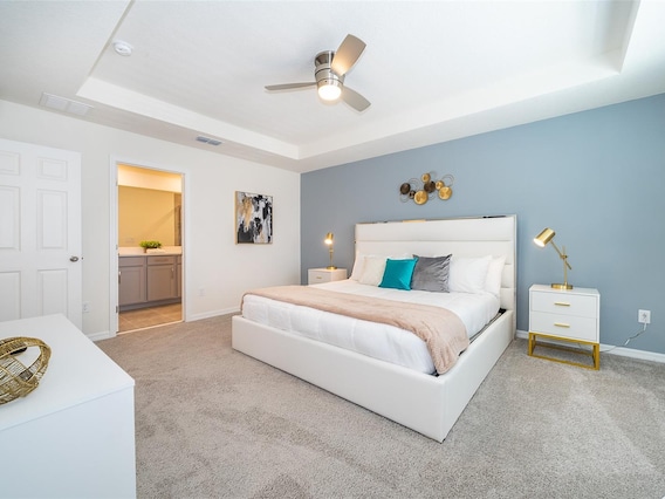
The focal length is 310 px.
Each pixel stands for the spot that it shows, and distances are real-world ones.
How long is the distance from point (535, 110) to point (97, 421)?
12.7 ft

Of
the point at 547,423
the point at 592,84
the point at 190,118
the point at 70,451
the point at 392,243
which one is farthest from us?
the point at 392,243

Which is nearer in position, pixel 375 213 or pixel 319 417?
pixel 319 417

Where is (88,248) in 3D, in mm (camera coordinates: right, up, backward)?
(-2664, 8, -3410)

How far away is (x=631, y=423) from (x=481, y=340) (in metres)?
0.91

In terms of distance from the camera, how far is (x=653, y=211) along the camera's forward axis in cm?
271

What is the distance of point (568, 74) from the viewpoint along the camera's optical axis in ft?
8.41

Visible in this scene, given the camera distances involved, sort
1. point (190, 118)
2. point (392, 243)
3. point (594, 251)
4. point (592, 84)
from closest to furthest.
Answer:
1. point (592, 84)
2. point (594, 251)
3. point (190, 118)
4. point (392, 243)

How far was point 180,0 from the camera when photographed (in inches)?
76.5

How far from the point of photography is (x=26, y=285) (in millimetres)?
2921

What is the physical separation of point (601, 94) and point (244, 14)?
119 inches

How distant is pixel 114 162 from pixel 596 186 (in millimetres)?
5106

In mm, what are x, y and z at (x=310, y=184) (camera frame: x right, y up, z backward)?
(-382, 1173, -5554)

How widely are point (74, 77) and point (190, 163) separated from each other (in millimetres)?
1686

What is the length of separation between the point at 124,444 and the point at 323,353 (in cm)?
138

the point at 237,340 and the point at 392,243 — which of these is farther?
the point at 392,243

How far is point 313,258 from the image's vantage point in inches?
219

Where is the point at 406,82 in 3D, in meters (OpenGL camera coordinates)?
(0.71, 1.58, -2.90)

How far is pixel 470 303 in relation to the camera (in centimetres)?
259

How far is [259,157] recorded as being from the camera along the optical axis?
466cm

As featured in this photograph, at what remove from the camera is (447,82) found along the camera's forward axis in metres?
2.89

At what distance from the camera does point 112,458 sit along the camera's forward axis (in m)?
0.98

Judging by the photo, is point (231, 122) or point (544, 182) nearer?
point (544, 182)
